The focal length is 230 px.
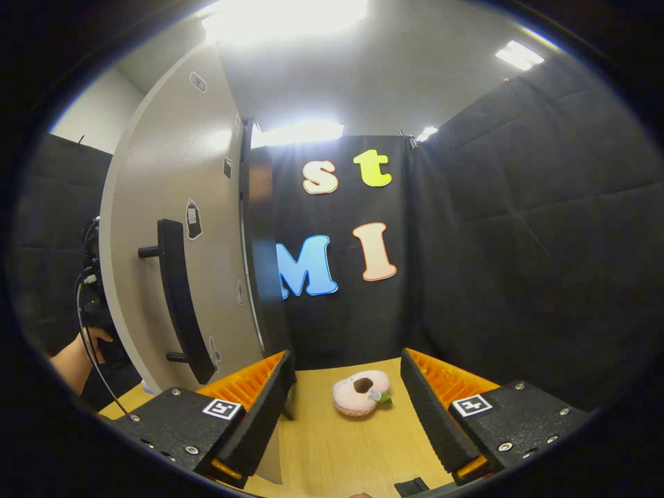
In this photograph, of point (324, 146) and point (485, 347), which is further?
point (324, 146)

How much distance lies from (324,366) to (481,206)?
973 millimetres

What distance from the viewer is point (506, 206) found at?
55.2cm

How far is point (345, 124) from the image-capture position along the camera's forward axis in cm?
228.8

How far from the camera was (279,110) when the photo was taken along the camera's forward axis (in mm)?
1958

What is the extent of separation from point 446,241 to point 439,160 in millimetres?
421

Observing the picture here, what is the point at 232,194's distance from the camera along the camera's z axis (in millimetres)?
378

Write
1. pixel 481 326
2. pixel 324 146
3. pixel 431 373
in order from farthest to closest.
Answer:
pixel 324 146 > pixel 481 326 > pixel 431 373

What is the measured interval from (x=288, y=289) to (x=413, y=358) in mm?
833

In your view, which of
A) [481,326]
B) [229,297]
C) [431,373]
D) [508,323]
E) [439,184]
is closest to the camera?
[431,373]

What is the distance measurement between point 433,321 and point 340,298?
1.348 feet

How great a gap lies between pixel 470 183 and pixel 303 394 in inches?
40.72

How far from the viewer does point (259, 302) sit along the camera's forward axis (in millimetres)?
413

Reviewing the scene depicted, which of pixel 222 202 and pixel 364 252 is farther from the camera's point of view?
pixel 364 252

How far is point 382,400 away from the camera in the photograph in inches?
18.54

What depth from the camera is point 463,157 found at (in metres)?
0.72

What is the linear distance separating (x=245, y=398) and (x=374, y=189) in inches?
41.46

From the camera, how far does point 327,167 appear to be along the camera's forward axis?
3.410 ft

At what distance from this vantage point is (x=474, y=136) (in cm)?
65.1

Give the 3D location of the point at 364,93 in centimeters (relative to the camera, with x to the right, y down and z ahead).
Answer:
(29.5, -182.3, 172.4)

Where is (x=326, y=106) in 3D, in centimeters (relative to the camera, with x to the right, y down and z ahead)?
(-9.3, -176.9, 195.0)

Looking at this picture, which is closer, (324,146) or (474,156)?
(474,156)

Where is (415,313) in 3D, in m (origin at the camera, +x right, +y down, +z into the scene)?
(0.368, 0.326, 0.895)
